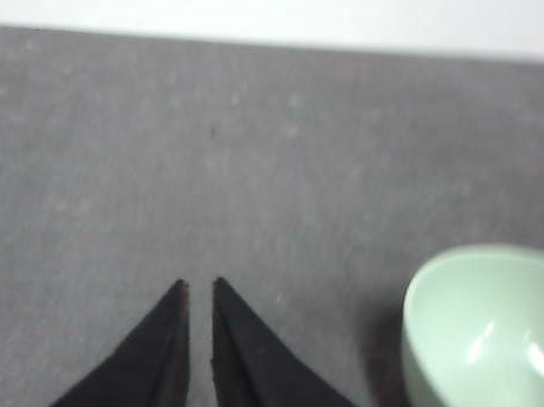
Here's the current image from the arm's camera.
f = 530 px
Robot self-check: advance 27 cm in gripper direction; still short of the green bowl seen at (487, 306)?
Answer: No
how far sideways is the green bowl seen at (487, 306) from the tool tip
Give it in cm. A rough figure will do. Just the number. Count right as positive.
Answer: 15
